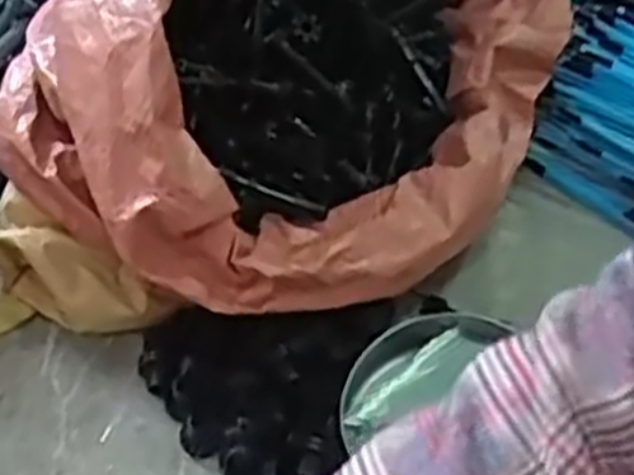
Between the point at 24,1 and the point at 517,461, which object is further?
the point at 24,1

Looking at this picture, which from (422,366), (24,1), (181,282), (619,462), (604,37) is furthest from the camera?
(604,37)

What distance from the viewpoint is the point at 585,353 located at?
0.320 m

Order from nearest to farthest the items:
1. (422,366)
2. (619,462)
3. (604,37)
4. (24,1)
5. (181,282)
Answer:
(619,462), (181,282), (422,366), (24,1), (604,37)

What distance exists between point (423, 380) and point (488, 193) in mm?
117

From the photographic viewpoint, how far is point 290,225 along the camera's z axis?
597 millimetres

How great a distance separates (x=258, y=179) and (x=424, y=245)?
107 millimetres

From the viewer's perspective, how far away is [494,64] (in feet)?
2.219

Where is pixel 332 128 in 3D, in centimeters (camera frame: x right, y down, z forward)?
(0.9, -6.8, 63.6)

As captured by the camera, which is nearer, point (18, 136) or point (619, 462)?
point (619, 462)

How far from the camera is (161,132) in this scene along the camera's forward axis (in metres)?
0.500

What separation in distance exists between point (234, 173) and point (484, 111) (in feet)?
0.526

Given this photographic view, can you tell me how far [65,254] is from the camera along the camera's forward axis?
0.580 metres

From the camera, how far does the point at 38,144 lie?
567mm

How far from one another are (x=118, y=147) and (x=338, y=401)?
0.185 meters

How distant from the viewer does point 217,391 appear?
550mm

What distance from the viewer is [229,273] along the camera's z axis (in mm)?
538

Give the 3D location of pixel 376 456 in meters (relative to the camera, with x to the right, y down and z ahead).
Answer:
(0.020, 0.074, 0.342)

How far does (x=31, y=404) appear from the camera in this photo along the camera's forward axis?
56.5 cm

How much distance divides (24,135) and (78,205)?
51 mm

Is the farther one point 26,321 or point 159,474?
point 26,321

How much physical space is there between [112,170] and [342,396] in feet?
0.584

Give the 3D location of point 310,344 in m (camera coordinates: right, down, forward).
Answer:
(-0.004, 0.059, 0.560)
